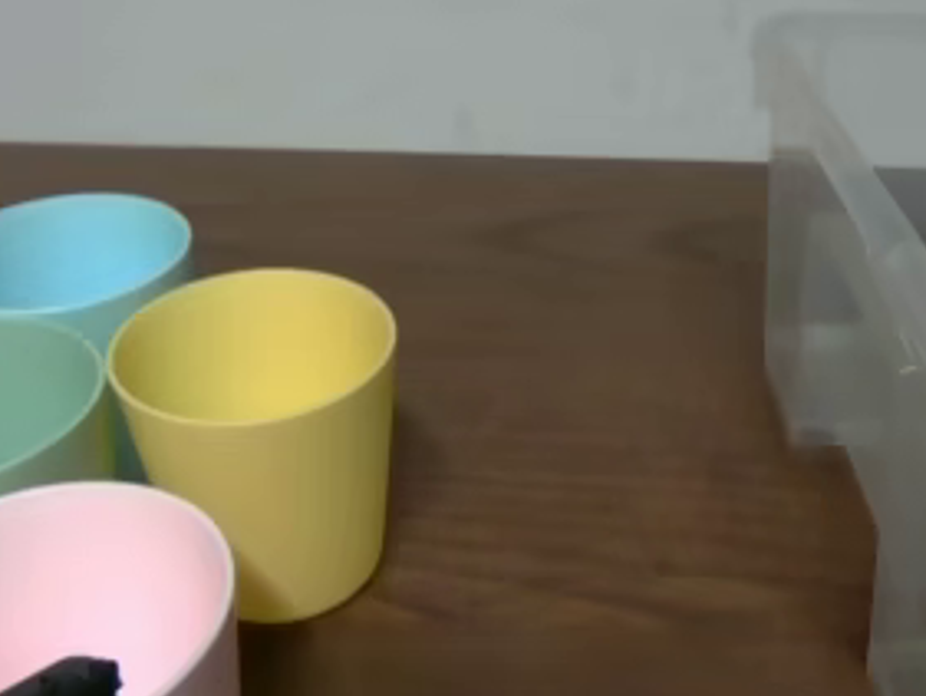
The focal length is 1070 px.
To start with the rightmost of the two items in the image, which should the arm pick up, the light blue cup located at column 64, row 258 or the yellow cup located at column 255, row 357?
=> the yellow cup
Which of the light blue cup located at column 64, row 258 or the yellow cup located at column 255, row 357 would come nearer the other if slid rightward in the camera's view?
=> the light blue cup
